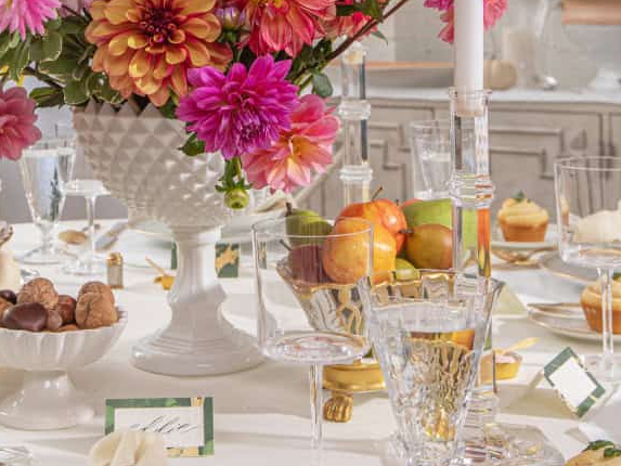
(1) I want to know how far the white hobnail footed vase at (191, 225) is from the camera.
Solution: ~151.1cm.
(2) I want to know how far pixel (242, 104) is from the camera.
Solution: ~133.9cm.
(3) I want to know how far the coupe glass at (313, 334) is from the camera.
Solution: ~126.8cm.
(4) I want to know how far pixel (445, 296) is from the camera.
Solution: ~121.0cm.
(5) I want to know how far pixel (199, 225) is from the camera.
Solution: ~151.0cm.
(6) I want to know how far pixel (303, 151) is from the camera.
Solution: ~138.7cm.
